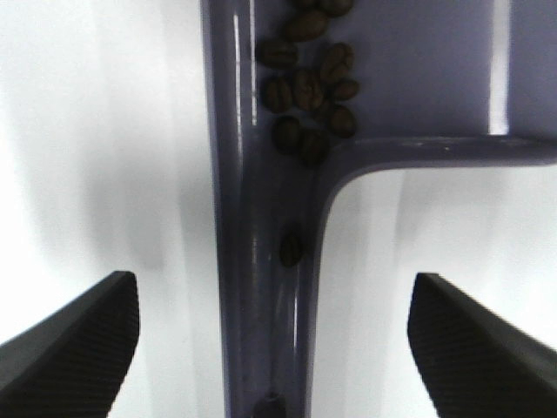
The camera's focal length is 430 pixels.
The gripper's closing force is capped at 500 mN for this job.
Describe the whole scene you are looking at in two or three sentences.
A dark, smooth tray narrows into a channel that runs down the middle of the view over a pale surface. Brown beans are clustered where the tray meets the channel, with a few more further along it. Two dark fingertips are at the lower left and lower right, on either side of the channel.

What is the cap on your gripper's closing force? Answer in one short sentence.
The closing force is capped at 500 mN.

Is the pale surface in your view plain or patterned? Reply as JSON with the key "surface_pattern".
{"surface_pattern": "plain"}

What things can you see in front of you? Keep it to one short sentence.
I can see coffee beans in a dark tray with a narrow channel, a pale surface, and two dark gripper fingertips.

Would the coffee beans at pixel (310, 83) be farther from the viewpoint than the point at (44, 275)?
No.

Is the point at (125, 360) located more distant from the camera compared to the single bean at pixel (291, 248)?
No.

